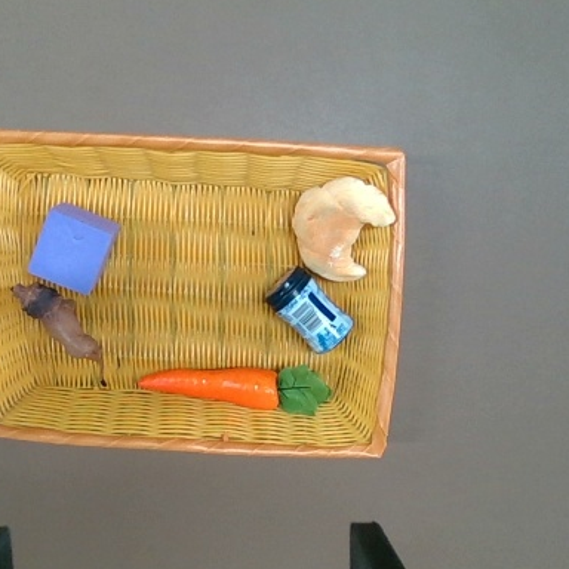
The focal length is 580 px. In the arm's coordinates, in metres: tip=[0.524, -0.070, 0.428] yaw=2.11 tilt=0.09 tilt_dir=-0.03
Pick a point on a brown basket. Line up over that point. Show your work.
Brown basket: pixel (203, 206)
Where the gripper would land: (227, 302)
Error right in the image ≈ -0.022 m
Error up in the image ≈ 0.094 m
Image right, in the arm's axes = (cos(yaw), sin(yaw)) = (cos(2.11), sin(2.11)) = (-0.513, 0.858)
Image up, in the arm's axes = (-sin(yaw), cos(yaw)) = (-0.858, -0.513)
Move = error right × image right + error up × image up = -0.022 × (-0.513, 0.858) + 0.094 × (-0.858, -0.513) = (-0.069, -0.067) m
New position = tip + move = (0.524, -0.070) + (-0.069, -0.067) = (0.455, -0.137) m
Distance to move = √((-0.069)² + (-0.067)²) = 0.096 m
Already lined up (within 0.02 m)? 0.096 ≥ 0.02, so no
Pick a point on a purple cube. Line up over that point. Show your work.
Purple cube: pixel (71, 254)
Where the gripper would land: (227, 302)
Error right in the image ≈ -0.135 m
Error up in the image ≈ 0.054 m
Image right, in the arm's axes = (cos(yaw), sin(yaw)) = (cos(2.11), sin(2.11)) = (-0.513, 0.858)
Image up, in the arm's axes = (-sin(yaw), cos(yaw)) = (-0.858, -0.513)
Move = error right × image right + error up × image up = -0.135 × (-0.513, 0.858) + 0.054 × (-0.858, -0.513) = (0.023, -0.144) m
New position = tip + move = (0.524, -0.070) + (0.023, -0.144) = (0.547, -0.214) m
Distance to move = √(0.023² + (-0.144)²) = 0.146 m
Already lined up (within 0.02 m)? 0.146 ≥ 0.02, so no
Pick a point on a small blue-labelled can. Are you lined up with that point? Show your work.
Small blue-labelled can: pixel (298, 300)
Where the gripper would land: (227, 302)
Error right in the image ≈ 0.067 m
Error up in the image ≈ 0.007 m
Image right, in the arm's axes = (cos(yaw), sin(yaw)) = (cos(2.11), sin(2.11)) = (-0.513, 0.858)
Image up, in the arm's axes = (-sin(yaw), cos(yaw)) = (-0.858, -0.513)
Move = error right × image right + error up × image up = 0.067 × (-0.513, 0.858) + 0.007 × (-0.858, -0.513) = (-0.040, 0.054) m
New position = tip + move = (0.524, -0.070) + (-0.040, 0.054) = (0.484, -0.016) m
Distance to move = √((-0.040)² + 0.054²) = 0.067 m
Lined up (within 0.02 m)? 0.067 ≥ 0.02, so no
